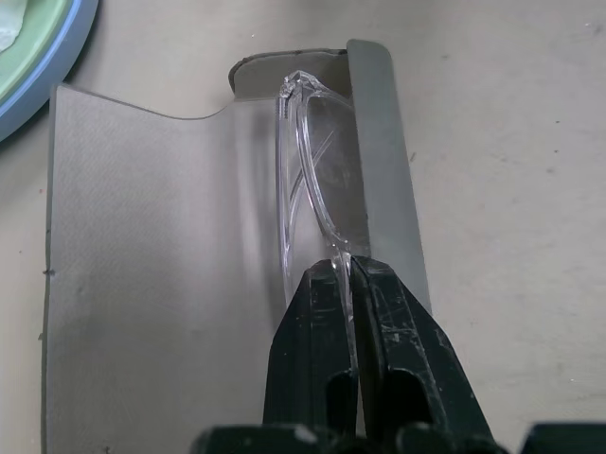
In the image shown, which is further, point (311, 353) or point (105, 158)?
point (105, 158)

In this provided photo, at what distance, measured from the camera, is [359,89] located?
11.6 centimetres

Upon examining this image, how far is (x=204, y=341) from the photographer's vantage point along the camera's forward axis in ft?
0.429

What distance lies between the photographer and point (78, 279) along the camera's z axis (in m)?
0.099

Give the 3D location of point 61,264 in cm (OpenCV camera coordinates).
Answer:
(-6.4, 0.9, 9.8)

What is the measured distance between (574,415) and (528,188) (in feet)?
0.243

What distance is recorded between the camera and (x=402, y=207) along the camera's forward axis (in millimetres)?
110

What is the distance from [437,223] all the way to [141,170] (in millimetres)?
104

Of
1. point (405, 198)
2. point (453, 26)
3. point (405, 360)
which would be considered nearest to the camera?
point (405, 360)

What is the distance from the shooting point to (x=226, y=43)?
157mm

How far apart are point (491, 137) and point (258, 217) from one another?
8.8cm

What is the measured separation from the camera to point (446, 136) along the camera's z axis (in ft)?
0.441

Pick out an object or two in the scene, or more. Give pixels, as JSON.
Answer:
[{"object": "clear glasses", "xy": [303, 160]}]

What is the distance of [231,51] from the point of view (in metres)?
0.156

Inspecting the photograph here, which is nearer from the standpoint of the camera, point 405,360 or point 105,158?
point 405,360

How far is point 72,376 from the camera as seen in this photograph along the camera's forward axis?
9.5 centimetres

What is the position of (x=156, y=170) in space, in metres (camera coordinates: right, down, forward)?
(-0.051, -0.021, 0.131)
